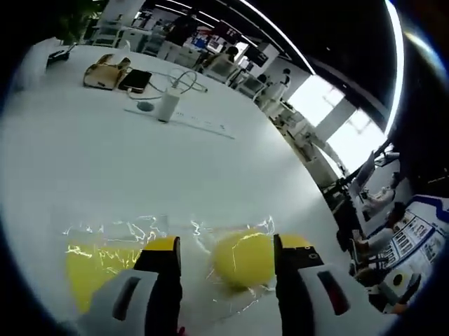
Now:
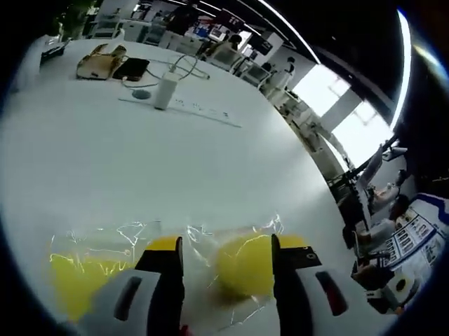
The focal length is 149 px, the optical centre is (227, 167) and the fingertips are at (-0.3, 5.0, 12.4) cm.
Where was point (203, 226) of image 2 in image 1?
[202, 223]
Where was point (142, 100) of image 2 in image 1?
[146, 112]
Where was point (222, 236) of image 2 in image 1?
[219, 232]
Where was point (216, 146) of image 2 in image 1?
[213, 156]
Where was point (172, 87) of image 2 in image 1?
[175, 102]
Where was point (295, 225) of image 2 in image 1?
[289, 228]
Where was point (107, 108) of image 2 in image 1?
[114, 118]
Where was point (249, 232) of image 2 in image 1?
[244, 229]
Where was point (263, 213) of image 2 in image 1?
[257, 213]
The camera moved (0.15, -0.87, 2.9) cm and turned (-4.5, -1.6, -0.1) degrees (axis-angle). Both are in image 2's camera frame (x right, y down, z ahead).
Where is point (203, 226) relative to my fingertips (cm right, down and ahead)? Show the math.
In image 1: (202, 223)
Lens distortion: small
Without the rotation = (202, 223) rotated by (4.5, 1.6, 0.1) degrees = (207, 210)
Parallax in y = 210 - 226 = -16 px
Pixels from centre = 210 - 167 = 43 px
Depth = (focal length × move down - pixels from centre × move ahead) / parallax = (149 × (-0.87) - 43 × 2.9) / (-16) = (-129.63 - 124.7) / (-16) = -254.33 / (-16) = 15.9 cm
Right of the camera ≈ -2.8 cm
Down from the camera ≈ 6.7 cm
Offset = (right, down, depth) - fingertips = (-2.8, 6.7, 15.9) - (-0.3, 5.0, 12.4) = (-2.5, 1.7, 3.5) cm
Between the fingers? no
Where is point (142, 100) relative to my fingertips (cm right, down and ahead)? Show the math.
In image 1: (146, 112)
Lens distortion: too large to triangulate
Estimated depth ≈ 23.0 cm
Right of the camera ≈ -16.2 cm
Down from the camera ≈ -12.9 cm
Offset = (right, down, depth) - fingertips = (-16.2, -12.9, 23.0) - (-0.3, 5.0, 12.4) = (-15.9, -17.9, 10.6) cm
Between the fingers? no
